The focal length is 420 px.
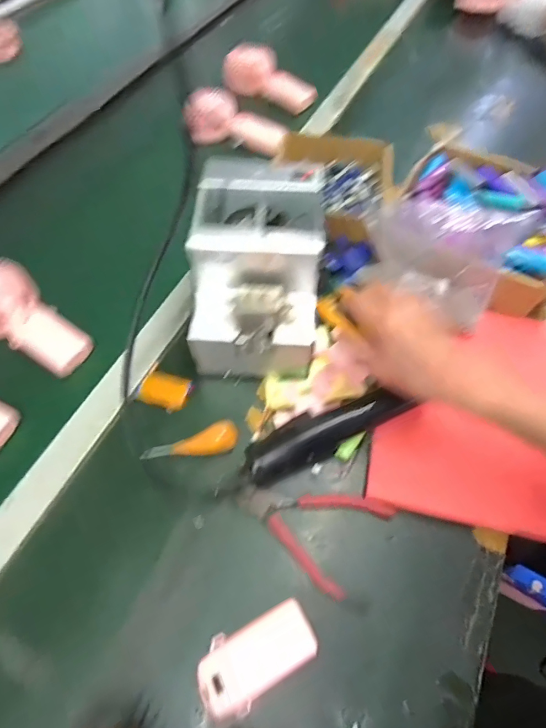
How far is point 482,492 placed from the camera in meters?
0.419

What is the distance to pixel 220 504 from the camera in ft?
1.326

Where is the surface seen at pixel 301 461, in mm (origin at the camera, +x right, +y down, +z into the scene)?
(28, 98, 416)

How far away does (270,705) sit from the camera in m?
0.328

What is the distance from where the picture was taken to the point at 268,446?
0.406 meters

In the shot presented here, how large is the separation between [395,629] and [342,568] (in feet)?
0.209

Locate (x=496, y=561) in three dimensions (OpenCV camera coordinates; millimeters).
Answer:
(205, 182, 383)

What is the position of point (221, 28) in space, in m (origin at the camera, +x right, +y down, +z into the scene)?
(-0.147, -0.965, 1.198)

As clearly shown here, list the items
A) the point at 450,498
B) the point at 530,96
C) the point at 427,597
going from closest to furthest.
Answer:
the point at 427,597, the point at 450,498, the point at 530,96

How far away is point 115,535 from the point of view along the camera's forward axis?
37.7 centimetres

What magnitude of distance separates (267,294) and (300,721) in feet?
1.171

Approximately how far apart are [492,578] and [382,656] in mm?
122

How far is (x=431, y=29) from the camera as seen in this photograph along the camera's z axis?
0.898 metres

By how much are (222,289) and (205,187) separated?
4.14 inches

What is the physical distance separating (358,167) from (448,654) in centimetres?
59.0

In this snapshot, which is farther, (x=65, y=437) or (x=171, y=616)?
(x=65, y=437)

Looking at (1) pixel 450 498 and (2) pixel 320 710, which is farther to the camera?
(1) pixel 450 498

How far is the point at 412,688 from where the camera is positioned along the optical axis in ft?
1.103

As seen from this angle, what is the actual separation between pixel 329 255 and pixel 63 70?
0.809 meters

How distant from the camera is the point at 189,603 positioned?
1.205 ft

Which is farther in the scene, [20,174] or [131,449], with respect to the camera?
[20,174]

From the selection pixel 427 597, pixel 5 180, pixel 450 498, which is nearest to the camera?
pixel 427 597

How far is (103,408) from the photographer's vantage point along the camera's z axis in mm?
443
